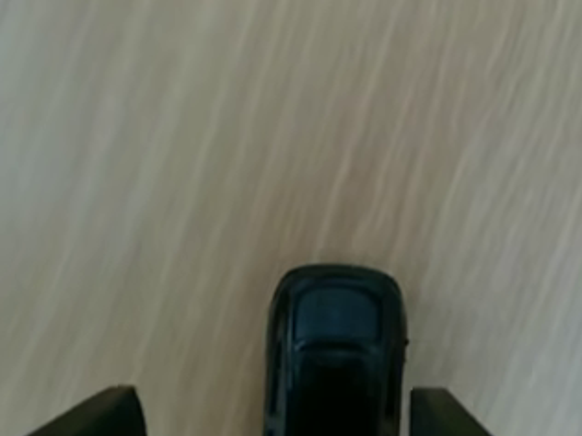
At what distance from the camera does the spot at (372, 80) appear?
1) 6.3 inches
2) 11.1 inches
1
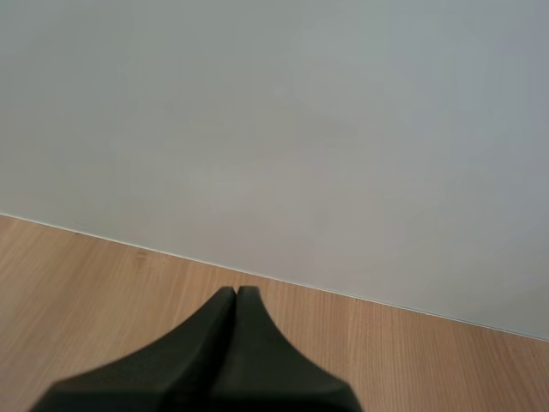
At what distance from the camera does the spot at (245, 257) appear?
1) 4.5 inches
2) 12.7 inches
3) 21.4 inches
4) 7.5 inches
2
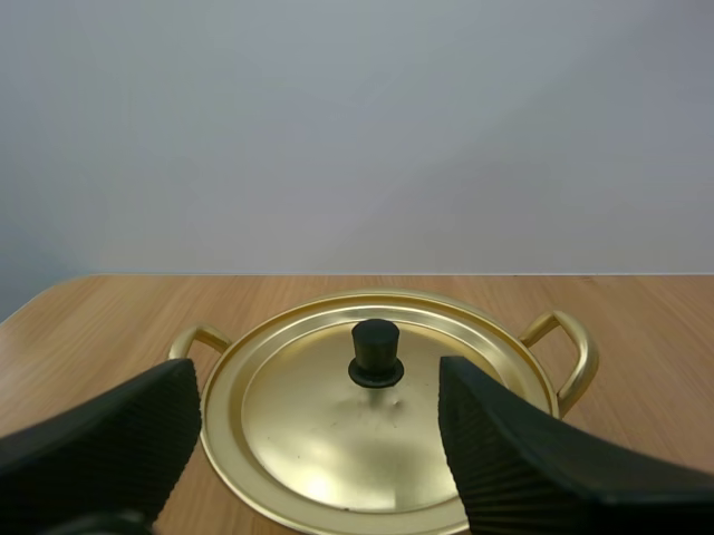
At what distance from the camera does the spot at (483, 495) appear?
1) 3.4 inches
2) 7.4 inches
1
